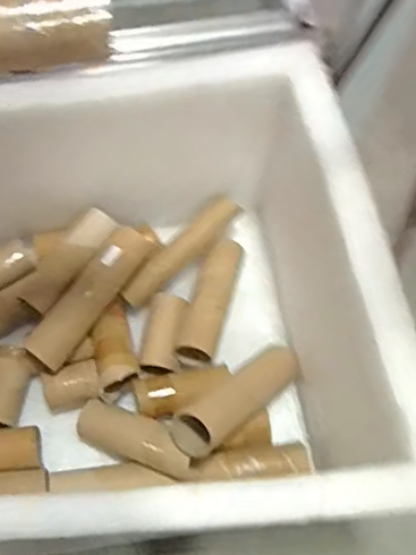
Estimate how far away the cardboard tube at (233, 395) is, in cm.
118.3
